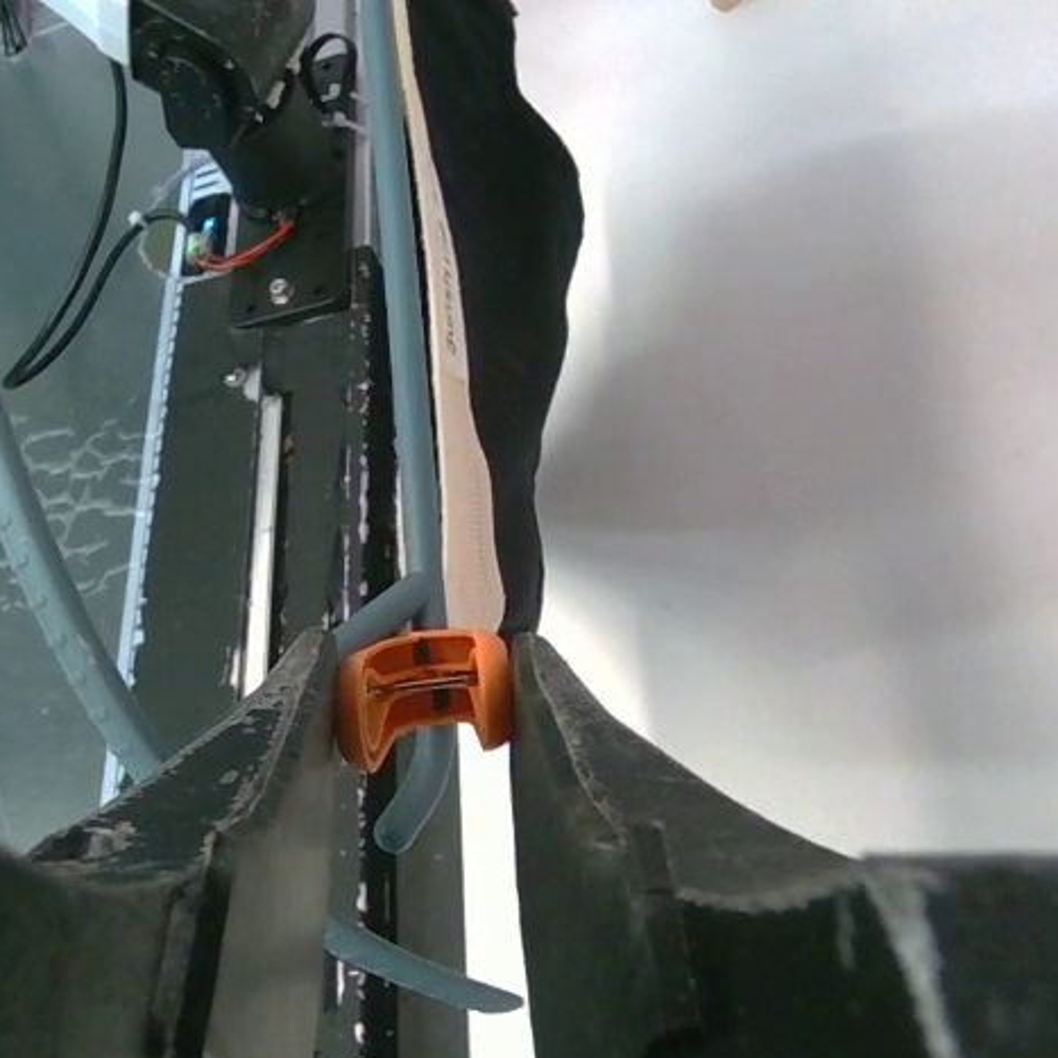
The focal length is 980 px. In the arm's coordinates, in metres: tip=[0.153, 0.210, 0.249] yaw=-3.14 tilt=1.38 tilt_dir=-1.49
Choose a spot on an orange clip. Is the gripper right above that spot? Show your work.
Orange clip: pixel (427, 678)
Where the gripper would land: (674, 876)
Gap right in the picture ~ 0.006 m, after correcting for the viewing angle (in raw pixels, the point is left of the landing spot)
Gap up in the picture ~ -0.010 m, after correcting for the viewing angle (in raw pixels, the point is above the landing spot)
Picture right, in the arm's axes = (cos(yaw), sin(yaw)) = (cos(-3.14), sin(-3.14)) = (-1.000, -0.002)
Picture up, in the arm's axes = (-sin(yaw), cos(yaw)) = (0.002, -1.000)
Move = gap right * picture right + gap up * picture up = 0.006 * (-1.000, -0.002) + (-0.010) * (0.002, -1.000) = (-0.006, 0.010) m
New position = tip + move = (0.153, 0.210) + (-0.006, 0.010) = (0.147, 0.220) m
Distance to move = sqrt((-0.006)**2 + 0.010**2) = 0.012 m
Lined up (within 0.02 m)? 0.012 < 0.02, so yes
